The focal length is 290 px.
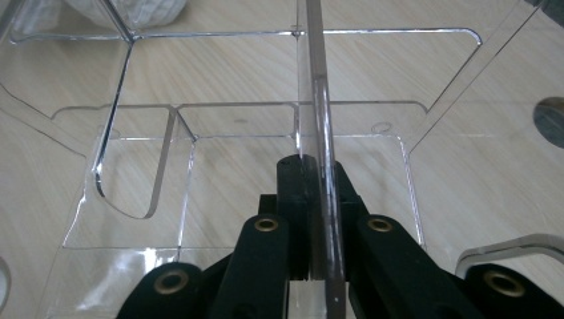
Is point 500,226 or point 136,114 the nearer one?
point 500,226

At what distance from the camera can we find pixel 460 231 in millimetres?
216

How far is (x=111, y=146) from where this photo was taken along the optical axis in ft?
0.78

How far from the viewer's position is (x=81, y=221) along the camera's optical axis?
0.720 feet

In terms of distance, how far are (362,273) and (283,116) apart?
0.626 ft

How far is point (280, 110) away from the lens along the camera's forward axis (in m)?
0.25

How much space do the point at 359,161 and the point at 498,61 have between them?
0.17 meters

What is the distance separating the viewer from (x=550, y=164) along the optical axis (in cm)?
23.3

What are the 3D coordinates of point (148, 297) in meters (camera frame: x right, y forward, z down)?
(-0.025, 0.053, 0.026)

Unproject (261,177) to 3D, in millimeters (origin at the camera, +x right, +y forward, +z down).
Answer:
(-16, 230, 15)

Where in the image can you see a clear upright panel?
(319, 100)

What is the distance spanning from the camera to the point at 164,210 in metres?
0.22

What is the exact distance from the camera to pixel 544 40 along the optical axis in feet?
0.90

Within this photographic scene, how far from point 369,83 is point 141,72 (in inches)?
8.09

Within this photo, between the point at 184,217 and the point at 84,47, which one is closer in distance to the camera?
the point at 184,217

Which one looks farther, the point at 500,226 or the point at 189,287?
the point at 500,226

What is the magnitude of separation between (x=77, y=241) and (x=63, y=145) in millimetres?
82

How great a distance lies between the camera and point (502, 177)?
9.04 inches
